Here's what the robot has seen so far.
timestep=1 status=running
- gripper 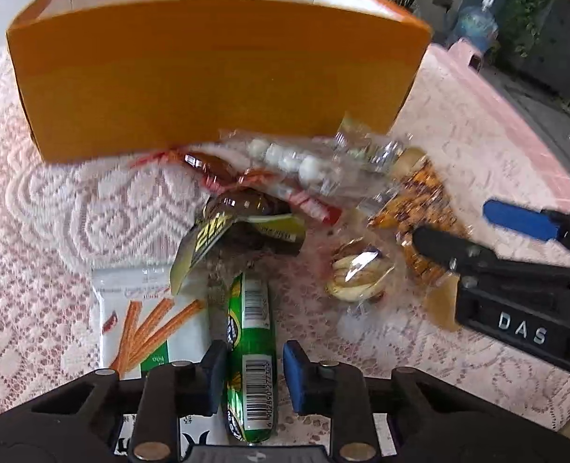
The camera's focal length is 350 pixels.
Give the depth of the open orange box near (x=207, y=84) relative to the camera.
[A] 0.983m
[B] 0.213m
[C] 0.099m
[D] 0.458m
[B]
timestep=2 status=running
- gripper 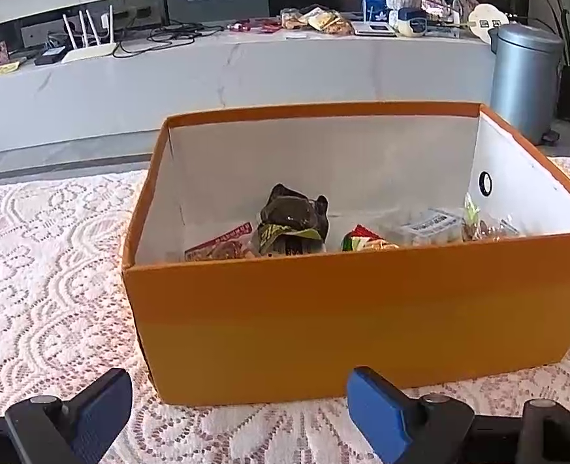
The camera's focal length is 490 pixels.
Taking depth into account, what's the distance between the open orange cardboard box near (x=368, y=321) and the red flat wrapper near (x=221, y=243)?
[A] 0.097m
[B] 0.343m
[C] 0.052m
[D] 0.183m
[D]
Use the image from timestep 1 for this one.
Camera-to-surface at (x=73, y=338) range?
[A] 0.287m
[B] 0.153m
[B]
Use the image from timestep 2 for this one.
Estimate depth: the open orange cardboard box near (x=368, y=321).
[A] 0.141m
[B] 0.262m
[B]
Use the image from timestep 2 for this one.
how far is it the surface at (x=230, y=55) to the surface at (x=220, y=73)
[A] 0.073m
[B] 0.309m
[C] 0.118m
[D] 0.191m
[A]
